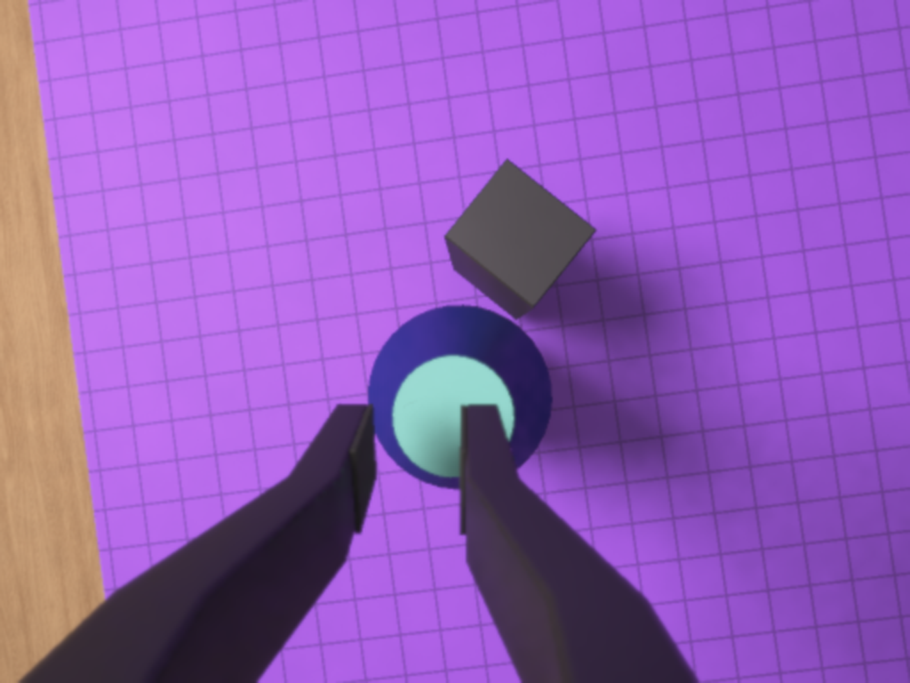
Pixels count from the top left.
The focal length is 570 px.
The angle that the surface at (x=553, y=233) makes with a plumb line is 90°.
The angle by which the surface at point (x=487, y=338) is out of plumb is 28°.
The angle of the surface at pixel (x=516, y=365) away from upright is 28°.
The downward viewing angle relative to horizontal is 88°.
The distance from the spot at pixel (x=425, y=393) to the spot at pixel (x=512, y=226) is 10 centimeters.
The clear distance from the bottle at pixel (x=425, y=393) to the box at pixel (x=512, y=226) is 1 centimeter.
